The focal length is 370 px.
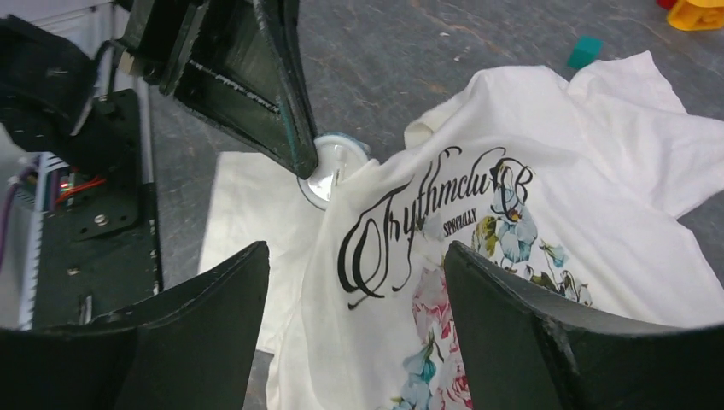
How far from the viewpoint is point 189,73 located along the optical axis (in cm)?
18.3

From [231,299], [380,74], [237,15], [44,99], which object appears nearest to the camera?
[231,299]

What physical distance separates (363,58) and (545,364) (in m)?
0.45

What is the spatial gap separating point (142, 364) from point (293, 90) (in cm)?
14.9

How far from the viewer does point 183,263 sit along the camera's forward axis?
35.5 cm

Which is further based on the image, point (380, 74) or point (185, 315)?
point (380, 74)

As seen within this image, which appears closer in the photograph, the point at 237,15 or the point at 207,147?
the point at 237,15

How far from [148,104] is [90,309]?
25.1cm

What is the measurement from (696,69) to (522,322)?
0.52 m

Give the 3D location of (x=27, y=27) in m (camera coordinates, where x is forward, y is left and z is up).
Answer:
(0.299, 0.271, 0.145)

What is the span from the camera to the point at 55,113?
0.31 m

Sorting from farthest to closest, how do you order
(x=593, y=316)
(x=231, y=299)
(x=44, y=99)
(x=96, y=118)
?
(x=96, y=118) > (x=44, y=99) > (x=231, y=299) > (x=593, y=316)

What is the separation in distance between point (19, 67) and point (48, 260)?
183 millimetres

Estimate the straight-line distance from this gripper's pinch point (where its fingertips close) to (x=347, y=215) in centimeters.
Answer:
5.2

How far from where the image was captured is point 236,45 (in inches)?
7.36

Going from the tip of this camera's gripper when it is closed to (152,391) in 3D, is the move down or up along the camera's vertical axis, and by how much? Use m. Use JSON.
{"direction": "down", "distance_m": 0.017}

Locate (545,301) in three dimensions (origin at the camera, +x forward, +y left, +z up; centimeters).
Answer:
(8.5, -4.3, -2.2)

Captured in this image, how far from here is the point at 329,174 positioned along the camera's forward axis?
0.646ft

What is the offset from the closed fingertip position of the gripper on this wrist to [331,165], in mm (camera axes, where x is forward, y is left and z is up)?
(46, 14, 38)

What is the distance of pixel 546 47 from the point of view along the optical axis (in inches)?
17.65

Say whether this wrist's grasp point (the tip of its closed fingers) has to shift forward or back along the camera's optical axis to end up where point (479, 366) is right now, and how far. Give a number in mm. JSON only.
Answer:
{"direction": "back", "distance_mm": 43}

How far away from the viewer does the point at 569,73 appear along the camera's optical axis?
0.43 meters

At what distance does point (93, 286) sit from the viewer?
13.59 inches

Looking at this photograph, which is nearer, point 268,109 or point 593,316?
point 593,316

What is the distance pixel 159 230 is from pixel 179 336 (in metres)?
0.34

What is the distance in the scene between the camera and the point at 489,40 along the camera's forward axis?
0.46 m

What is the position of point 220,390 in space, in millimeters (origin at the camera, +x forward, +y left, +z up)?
(96, 37, -48)
